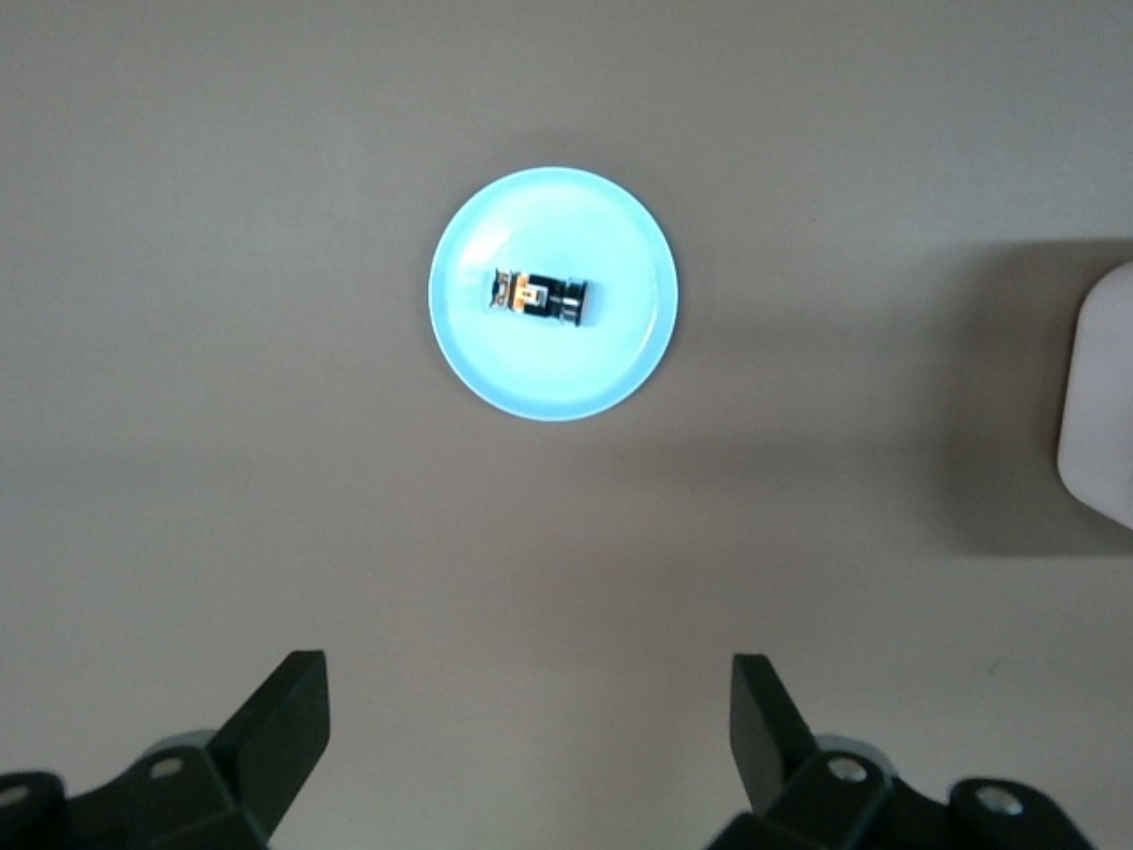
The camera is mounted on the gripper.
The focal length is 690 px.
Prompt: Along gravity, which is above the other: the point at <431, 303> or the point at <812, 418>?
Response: It's the point at <431, 303>.

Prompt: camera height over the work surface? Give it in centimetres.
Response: The camera is at 54 cm.

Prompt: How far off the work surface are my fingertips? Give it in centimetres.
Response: The tips are 39 cm up.

